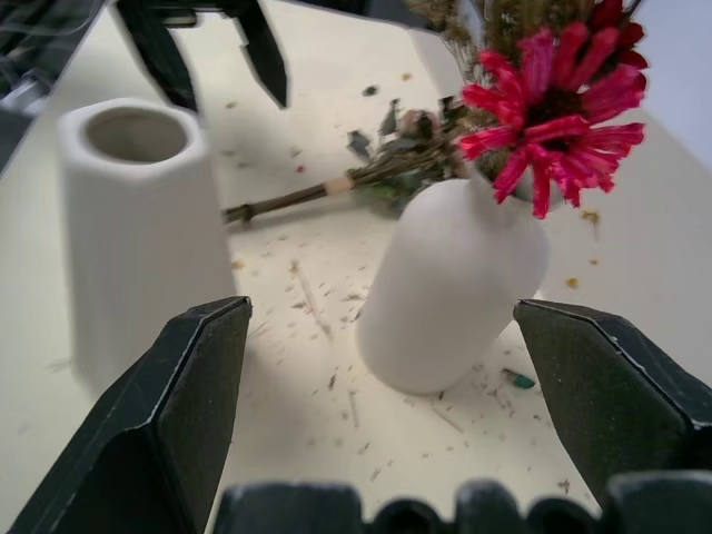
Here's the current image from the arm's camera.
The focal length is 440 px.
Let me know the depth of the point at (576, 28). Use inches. 4.8 inches.
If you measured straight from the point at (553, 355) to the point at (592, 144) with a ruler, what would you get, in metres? 0.074 metres.
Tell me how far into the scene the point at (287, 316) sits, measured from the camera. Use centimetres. 26.9 centimetres.
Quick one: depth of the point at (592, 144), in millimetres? 129 millimetres.
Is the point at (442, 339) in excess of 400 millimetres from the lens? No.
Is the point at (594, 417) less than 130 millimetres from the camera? Yes.
